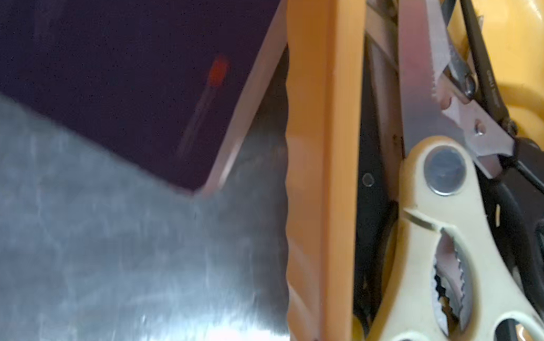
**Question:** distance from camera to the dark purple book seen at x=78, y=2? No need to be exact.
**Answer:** About 15 centimeters from the camera.

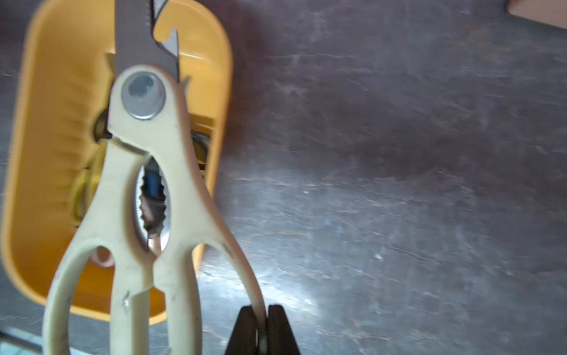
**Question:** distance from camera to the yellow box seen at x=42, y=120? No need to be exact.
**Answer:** About 19 centimeters from the camera.

